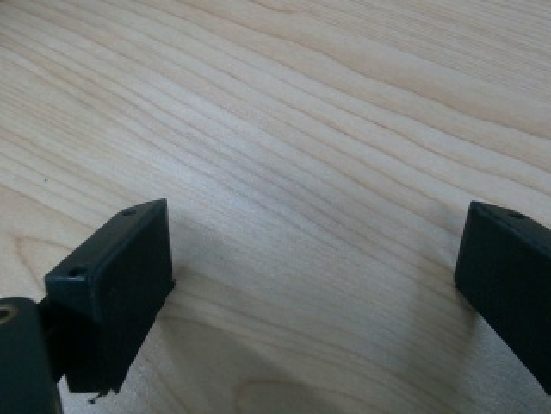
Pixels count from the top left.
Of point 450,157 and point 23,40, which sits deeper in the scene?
Point 23,40, I'd say.
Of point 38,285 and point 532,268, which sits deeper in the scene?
Point 38,285, I'd say.
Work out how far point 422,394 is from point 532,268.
Estimated: 0.042 meters.
